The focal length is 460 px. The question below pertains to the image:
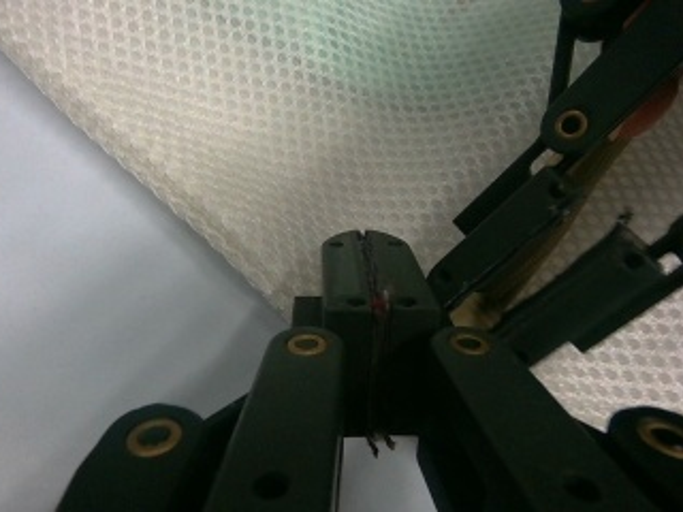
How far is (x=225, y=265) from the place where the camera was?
11.5 centimetres

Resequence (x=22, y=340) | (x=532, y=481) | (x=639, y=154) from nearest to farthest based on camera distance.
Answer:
(x=532, y=481) → (x=22, y=340) → (x=639, y=154)

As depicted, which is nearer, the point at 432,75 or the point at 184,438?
the point at 184,438

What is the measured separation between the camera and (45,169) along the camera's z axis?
0.116 meters

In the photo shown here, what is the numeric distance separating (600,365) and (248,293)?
0.280 feet

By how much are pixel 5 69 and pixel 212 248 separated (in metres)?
0.081

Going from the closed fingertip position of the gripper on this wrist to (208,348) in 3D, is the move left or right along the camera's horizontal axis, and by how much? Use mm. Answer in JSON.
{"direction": "left", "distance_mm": 35}

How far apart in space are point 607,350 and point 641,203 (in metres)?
0.042

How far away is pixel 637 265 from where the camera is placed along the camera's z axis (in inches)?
3.40

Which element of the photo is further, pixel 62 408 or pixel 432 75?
pixel 432 75

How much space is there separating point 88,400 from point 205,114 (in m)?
0.079

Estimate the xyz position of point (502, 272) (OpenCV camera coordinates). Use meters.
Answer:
(0.032, 0.003, 0.095)

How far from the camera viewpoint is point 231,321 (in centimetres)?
11.0

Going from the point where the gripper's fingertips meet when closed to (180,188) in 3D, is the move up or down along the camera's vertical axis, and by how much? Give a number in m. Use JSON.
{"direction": "up", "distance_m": 0.025}

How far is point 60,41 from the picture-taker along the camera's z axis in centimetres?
12.1

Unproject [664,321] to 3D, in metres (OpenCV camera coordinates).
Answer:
(0.085, 0.017, 0.125)

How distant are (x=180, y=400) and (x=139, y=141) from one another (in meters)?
0.066

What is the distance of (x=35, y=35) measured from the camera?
0.120 meters

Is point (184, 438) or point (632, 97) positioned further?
point (632, 97)

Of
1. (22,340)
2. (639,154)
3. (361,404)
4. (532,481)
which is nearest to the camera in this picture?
(532,481)

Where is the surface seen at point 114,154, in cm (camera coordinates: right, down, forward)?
(-6.0, -2.7, 11.8)

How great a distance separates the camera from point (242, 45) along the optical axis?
132 millimetres

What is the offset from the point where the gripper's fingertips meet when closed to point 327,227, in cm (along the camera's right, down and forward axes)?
(-0.7, -1.5, 0.6)

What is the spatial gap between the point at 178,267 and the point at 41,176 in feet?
0.144

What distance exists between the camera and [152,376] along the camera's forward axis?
10.1cm

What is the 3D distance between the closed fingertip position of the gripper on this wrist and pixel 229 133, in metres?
0.056

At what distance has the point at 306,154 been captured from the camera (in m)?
0.130
